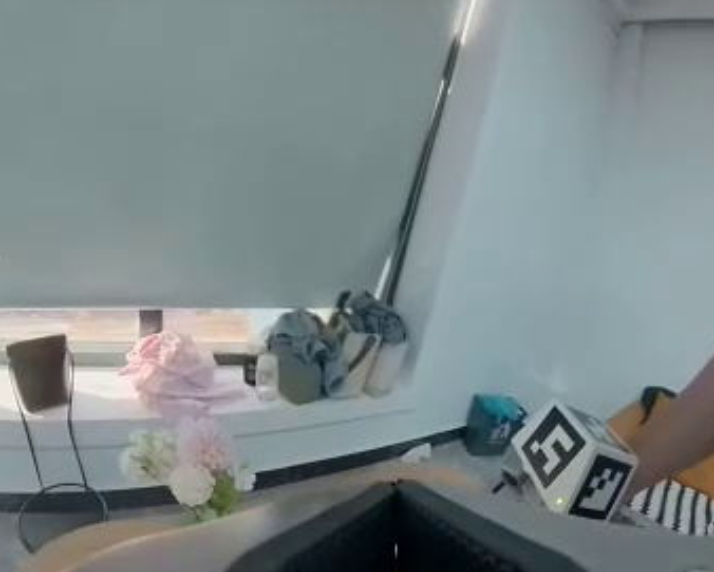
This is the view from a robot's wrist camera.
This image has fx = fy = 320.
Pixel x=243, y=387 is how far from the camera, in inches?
about 42 inches

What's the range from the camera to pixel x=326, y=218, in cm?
about 120 centimeters

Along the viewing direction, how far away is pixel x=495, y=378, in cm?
about 160 centimeters

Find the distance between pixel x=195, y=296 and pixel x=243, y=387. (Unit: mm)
about 353 millimeters

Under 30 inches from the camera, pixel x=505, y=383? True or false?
false

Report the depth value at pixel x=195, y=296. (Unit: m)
about 1.05 meters

